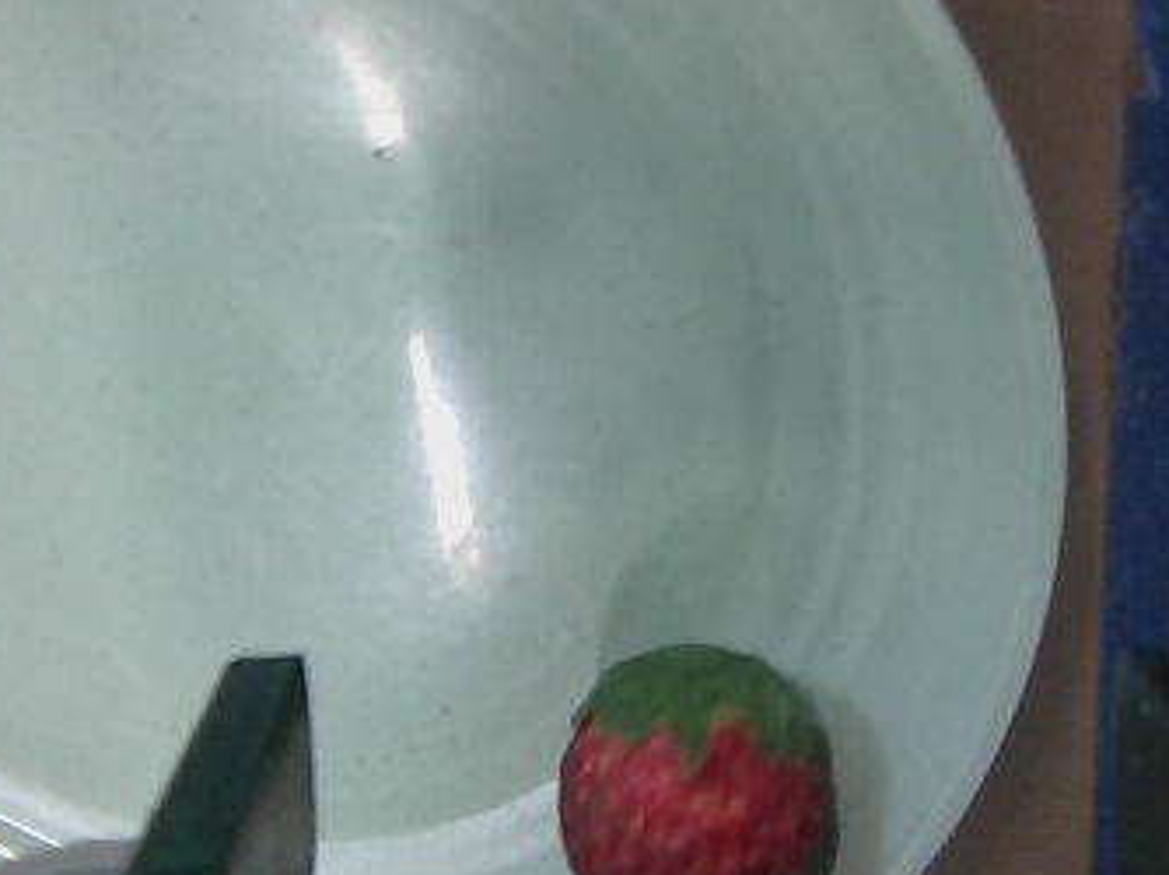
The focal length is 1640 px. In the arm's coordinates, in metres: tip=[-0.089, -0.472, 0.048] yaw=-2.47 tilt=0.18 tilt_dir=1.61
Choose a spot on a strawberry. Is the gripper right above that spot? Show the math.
Strawberry: pixel (694, 768)
Going straight down, the gripper lands at: (732, 526)
Offset right in the picture ≈ -0.003 m
Offset up in the picture ≈ -0.022 m
Picture right, in the arm's axes = (cos(yaw), sin(yaw)) = (cos(-2.47), sin(-2.47)) = (-0.783, -0.622)
Picture up, in the arm's axes = (-sin(yaw), cos(yaw)) = (0.622, -0.783)
Move = offset right * picture right + offset up * picture up = -0.003 * (-0.783, -0.622) + (-0.022) * (0.622, -0.783) = (-0.011, 0.019) m
New position = tip + move = (-0.089, -0.472) + (-0.011, 0.019) = (-0.100, -0.453) m
Length of the move = sqrt((-0.011)^2 + 0.019^2) = 0.022 m
Lined up (within 0.02 m)? 0.022 >= 0.02, so no
